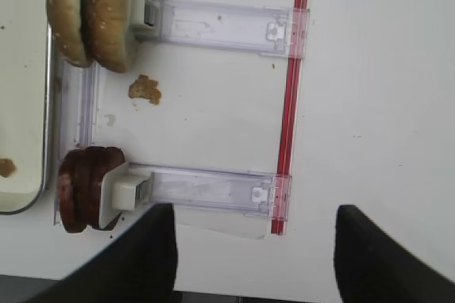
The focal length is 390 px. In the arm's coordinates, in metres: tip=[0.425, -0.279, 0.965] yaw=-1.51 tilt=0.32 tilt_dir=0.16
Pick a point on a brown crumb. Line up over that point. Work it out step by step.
Brown crumb: at (144, 88)
Going straight down, the gripper lands at: (261, 152)
Error right in the picture ≈ -0.096 m
Error up in the picture ≈ 0.051 m
Picture right, in the arm's axes = (cos(yaw), sin(yaw)) = (cos(-1.51), sin(-1.51)) = (0.061, -0.998)
Picture up, in the arm's axes = (-sin(yaw), cos(yaw)) = (0.998, 0.061)
Move = error right × picture right + error up × picture up = -0.096 × (0.061, -0.998) + 0.051 × (0.998, 0.061) = (0.045, 0.099) m
Goal = tip + move = (0.425, -0.279) + (0.045, 0.099) = (0.470, -0.180) m
Length of the move = √(0.045² + 0.099²) = 0.109 m
Lined up to begin with (within 0.02 m)? 0.109 ≥ 0.02, so no
